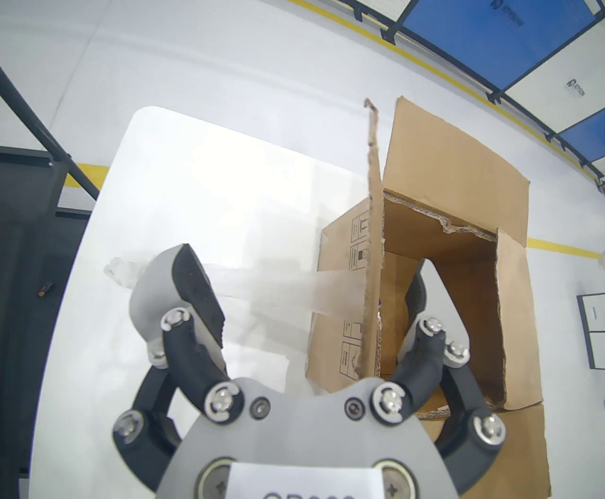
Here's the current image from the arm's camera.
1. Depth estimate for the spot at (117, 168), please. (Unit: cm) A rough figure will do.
The distance between the lens and the spot at (117, 168) is 30 cm.
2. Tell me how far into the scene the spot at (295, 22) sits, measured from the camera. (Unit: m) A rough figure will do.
Looking through the camera, the spot at (295, 22) is about 1.42 m away.
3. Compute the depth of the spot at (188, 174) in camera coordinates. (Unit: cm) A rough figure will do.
Looking through the camera, the spot at (188, 174) is about 34 cm away.
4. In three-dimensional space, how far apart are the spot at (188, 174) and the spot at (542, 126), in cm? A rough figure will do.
Measured in 3D, the distance from the spot at (188, 174) to the spot at (542, 126) is 424 cm.
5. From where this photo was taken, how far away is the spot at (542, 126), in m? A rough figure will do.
The spot at (542, 126) lies at roughly 2.65 m from the camera.
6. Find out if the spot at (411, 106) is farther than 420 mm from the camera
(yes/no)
No.
